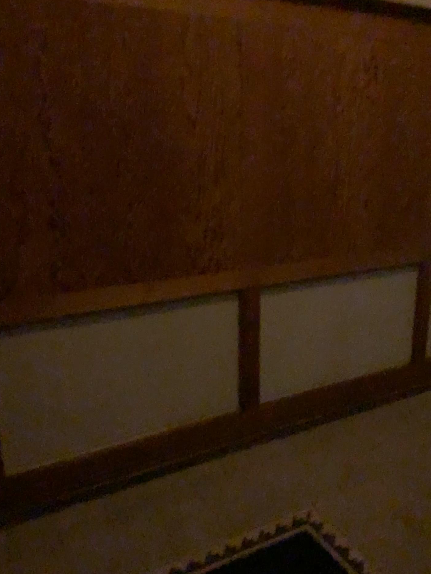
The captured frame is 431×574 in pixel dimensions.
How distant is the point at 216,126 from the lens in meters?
2.16

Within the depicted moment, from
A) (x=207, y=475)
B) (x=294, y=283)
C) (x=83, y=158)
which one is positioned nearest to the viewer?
(x=83, y=158)

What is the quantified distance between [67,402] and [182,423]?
593 mm

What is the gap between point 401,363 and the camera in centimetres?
312

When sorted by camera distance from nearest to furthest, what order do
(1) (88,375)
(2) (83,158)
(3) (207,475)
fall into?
(2) (83,158), (1) (88,375), (3) (207,475)

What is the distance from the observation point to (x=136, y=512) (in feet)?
6.95

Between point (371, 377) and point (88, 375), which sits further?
point (371, 377)

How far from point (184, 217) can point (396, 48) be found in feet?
4.84

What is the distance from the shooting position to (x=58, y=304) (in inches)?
79.7

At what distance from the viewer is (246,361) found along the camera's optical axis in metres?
2.54

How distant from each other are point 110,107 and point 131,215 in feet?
1.43

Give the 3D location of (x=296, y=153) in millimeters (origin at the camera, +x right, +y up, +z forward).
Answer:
(397, 656, 2385)

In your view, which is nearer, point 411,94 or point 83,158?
point 83,158

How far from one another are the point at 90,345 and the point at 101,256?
0.40m

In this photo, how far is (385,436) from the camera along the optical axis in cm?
265

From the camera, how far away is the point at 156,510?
83.6 inches

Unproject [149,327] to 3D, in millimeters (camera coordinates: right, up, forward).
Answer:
(-304, -186, 2265)

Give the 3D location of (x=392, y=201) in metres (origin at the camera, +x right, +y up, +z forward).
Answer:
(1.00, 0.48, 2.75)

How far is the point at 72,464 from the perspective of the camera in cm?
221

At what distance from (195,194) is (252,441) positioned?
135cm

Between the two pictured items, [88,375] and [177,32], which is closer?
[177,32]

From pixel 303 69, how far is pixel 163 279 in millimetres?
1193

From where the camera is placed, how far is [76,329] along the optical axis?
210 cm
